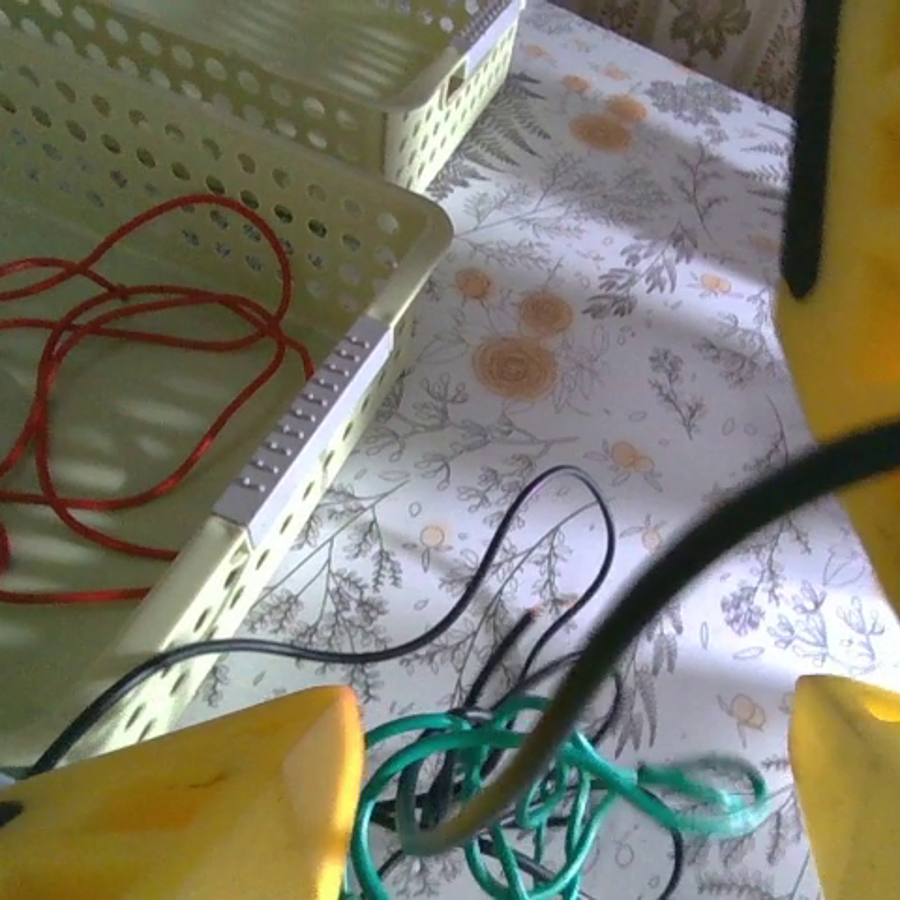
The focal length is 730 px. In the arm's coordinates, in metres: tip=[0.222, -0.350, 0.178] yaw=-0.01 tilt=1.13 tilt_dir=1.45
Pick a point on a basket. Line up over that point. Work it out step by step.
Basket: pixel (70, 149)
Where the gripper would land: (460, 887)
Error right in the picture ≈ -0.186 m
Error up in the picture ≈ 0.253 m
Picture right, in the arm's axes = (cos(yaw), sin(yaw)) = (cos(-0.01), sin(-0.01)) = (1.000, -0.010)
Picture up, in the arm's axes = (-sin(yaw), cos(yaw)) = (0.010, 1.000)
Move = error right × picture right + error up × picture up = -0.186 × (1.000, -0.010) + 0.253 × (0.010, 1.000) = (-0.183, 0.255) m
Target = tip + move = (0.222, -0.350) + (-0.183, 0.255) = (0.039, -0.095) m
Length of the move = √((-0.183)² + 0.255²) = 0.314 m
Already lined up (within 0.02 m)? 0.314 ≥ 0.02, so no
